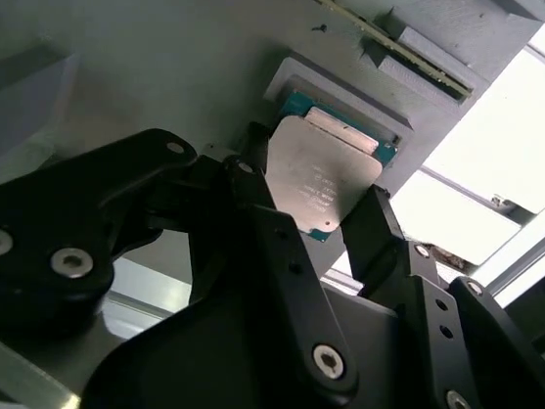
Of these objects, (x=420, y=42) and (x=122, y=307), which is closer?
(x=420, y=42)

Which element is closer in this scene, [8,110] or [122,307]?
[8,110]

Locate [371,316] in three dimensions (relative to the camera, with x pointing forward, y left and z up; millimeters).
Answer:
(90, -23, -26)

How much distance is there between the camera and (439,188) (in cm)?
18.0

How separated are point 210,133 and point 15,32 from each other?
8.0 cm

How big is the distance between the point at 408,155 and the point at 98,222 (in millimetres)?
128

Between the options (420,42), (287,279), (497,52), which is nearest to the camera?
(287,279)

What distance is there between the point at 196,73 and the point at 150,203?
0.222ft

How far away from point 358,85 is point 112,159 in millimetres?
96

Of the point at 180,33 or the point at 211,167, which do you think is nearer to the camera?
the point at 211,167

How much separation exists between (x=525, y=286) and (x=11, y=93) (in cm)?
25.3

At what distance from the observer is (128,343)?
0.064m

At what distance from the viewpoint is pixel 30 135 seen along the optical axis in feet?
0.478

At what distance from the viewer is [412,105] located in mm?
149

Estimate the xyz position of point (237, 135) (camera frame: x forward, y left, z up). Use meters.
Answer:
(0.163, 0.015, 0.029)

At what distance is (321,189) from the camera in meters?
0.150

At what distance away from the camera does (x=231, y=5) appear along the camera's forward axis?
0.134 metres

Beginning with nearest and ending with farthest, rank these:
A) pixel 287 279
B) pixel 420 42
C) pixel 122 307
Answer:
pixel 287 279 → pixel 420 42 → pixel 122 307

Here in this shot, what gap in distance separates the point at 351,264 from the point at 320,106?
59 millimetres

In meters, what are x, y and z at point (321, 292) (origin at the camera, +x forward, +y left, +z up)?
(0.078, -0.010, -0.018)

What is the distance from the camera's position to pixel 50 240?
66 millimetres

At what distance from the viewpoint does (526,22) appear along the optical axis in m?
0.130

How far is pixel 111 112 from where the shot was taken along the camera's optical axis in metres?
0.159
